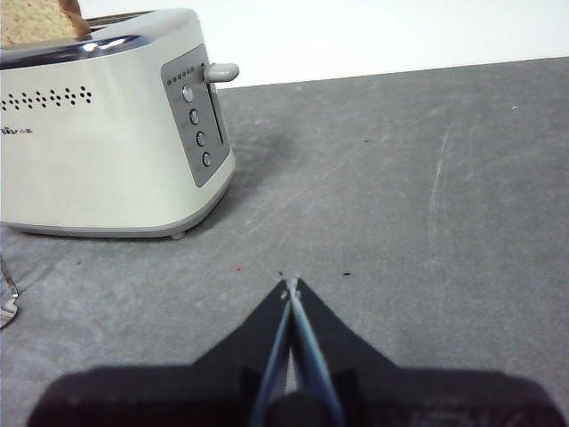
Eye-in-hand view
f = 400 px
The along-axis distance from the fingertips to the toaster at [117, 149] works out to 215mm.
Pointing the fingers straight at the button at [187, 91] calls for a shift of 90mm to the left and 44mm up.
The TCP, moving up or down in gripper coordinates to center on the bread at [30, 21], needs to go 99mm up.
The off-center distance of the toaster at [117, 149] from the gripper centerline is 140mm to the left.
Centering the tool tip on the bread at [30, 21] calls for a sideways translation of 211mm to the left.
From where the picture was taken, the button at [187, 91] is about 344mm away.
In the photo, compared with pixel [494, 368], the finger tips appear higher.
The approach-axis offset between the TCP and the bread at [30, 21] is 253mm.
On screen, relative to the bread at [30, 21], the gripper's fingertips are lower.
